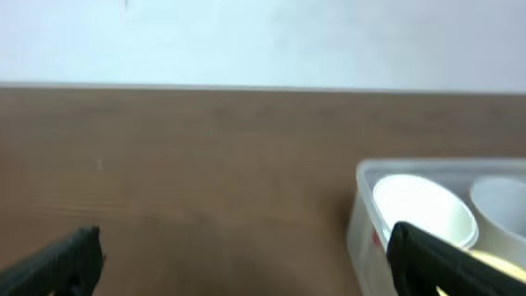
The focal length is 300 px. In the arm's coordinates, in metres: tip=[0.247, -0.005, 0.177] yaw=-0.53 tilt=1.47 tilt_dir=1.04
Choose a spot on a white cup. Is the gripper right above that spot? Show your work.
White cup: at (422, 208)
Spot straight below the gripper: below the picture
Error right in the picture ≈ 0.160 m
Error up in the picture ≈ 0.119 m
Picture right, in the arm's axes = (cos(yaw), sin(yaw)) = (cos(-0.53), sin(-0.53)) = (0.863, -0.506)
Picture up, in the arm's axes = (-sin(yaw), cos(yaw)) = (0.506, 0.863)
Move = error right × picture right + error up × picture up = 0.160 × (0.863, -0.506) + 0.119 × (0.506, 0.863) = (0.198, 0.022) m
New position = tip + move = (0.247, -0.005) + (0.198, 0.022) = (0.445, 0.017) m
Distance to move = √(0.198² + 0.022²) = 0.199 m
Lined up (within 0.02 m)? 0.199 ≥ 0.02, so no
